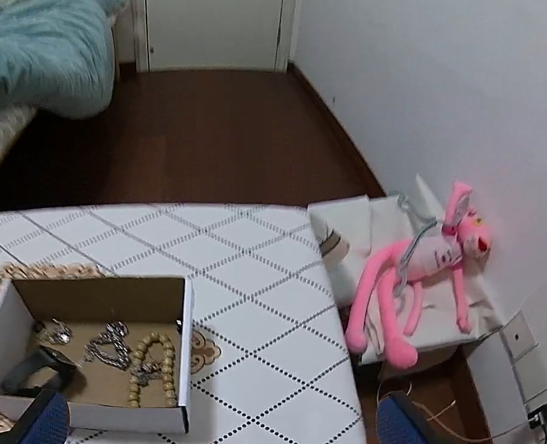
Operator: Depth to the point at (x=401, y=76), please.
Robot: 106.0 centimeters
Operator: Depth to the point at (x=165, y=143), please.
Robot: 144.9 centimeters
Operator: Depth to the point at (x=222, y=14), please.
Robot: 194.8 centimeters
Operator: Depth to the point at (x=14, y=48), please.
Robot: 63.8 centimeters
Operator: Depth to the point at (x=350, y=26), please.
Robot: 137.4 centimeters
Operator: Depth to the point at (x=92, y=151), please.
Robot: 136.4 centimeters
